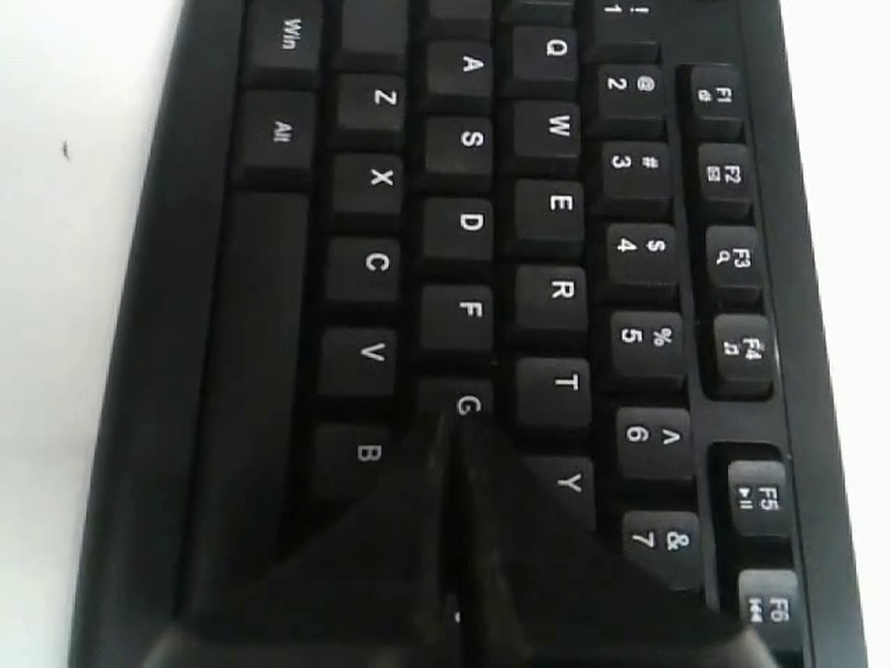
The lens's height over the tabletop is 0.15 m.
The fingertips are 0.03 m off the tabletop.
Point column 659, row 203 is 0.02 m above the tabletop.
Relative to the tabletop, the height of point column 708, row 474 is 0.02 m.
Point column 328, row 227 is 0.02 m above the tabletop.
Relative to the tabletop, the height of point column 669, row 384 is 0.02 m.
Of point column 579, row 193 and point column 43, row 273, point column 43, row 273 is lower.
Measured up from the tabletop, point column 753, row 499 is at 0.02 m.
